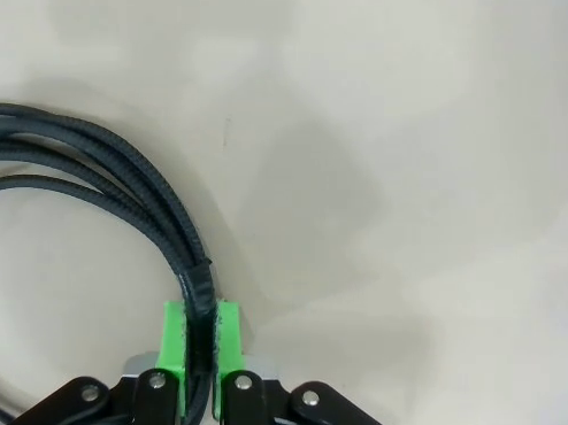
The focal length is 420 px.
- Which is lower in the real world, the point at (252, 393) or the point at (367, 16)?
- the point at (367, 16)
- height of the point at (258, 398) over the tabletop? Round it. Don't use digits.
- six centimetres
